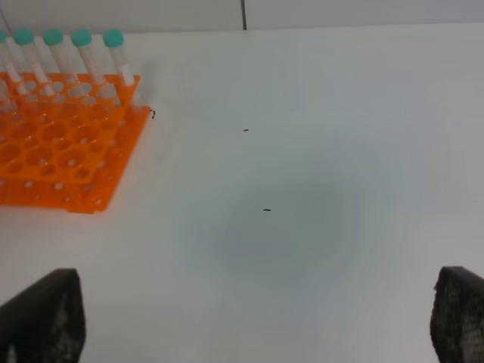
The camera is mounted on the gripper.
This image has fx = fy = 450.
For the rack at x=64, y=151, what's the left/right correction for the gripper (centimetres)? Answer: left 18.8 centimetres
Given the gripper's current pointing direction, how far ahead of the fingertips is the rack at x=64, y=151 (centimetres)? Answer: about 36.1 centimetres
